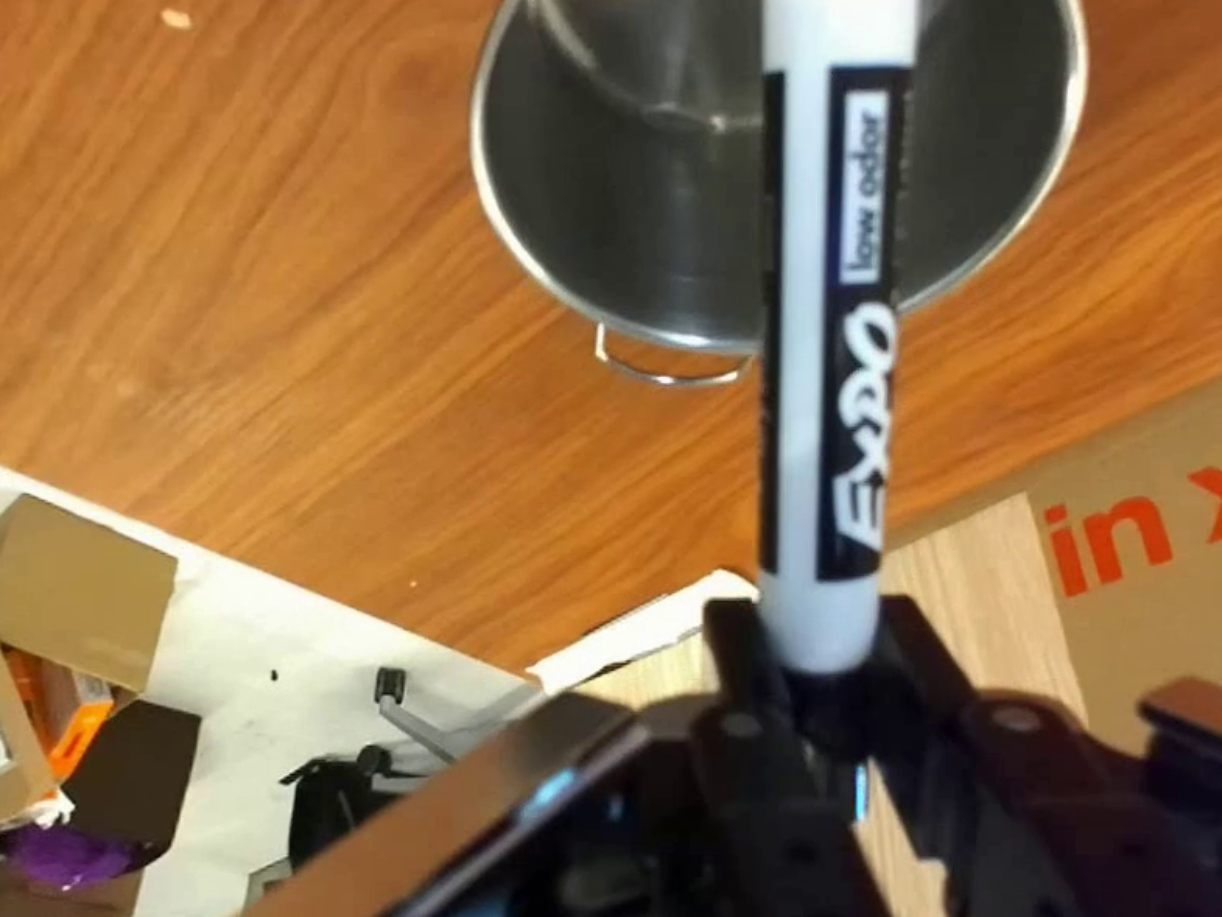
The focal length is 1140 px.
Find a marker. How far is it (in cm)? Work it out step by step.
Location: (838, 242)
Edge pixels: (764, 328), (897, 329)
Span in the image = √((897 − 764)² + (329 − 328)²) = 133 px
Actual span ≈ 1.6 cm
Distance = focal length × actual span ÷ span in the image = 1140 × 1.6 ÷ 133 = 13.7 cm
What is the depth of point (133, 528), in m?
1.607
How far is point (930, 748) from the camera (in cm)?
13.6
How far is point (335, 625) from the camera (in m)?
1.953
